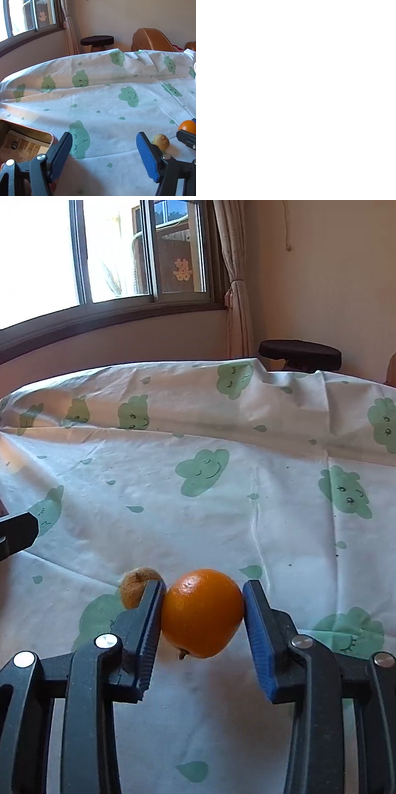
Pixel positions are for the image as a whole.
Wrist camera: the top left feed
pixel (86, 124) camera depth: 19.8 centimetres.
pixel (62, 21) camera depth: 175.6 centimetres.
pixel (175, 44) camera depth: 185.6 centimetres.
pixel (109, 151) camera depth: 15.6 centimetres.
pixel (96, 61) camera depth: 30.7 centimetres.
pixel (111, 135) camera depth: 17.8 centimetres.
